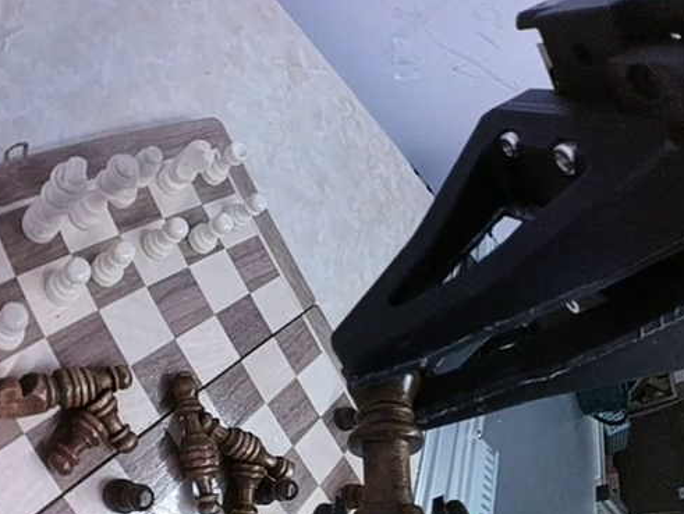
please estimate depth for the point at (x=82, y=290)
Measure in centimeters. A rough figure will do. 21 centimeters
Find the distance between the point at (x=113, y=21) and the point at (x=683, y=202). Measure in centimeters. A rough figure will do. 36 centimeters
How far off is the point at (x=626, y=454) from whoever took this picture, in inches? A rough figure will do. 63 inches
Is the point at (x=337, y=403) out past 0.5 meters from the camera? no
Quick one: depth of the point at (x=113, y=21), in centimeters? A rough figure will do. 31 centimeters
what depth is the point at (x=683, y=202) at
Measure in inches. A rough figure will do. 3 inches
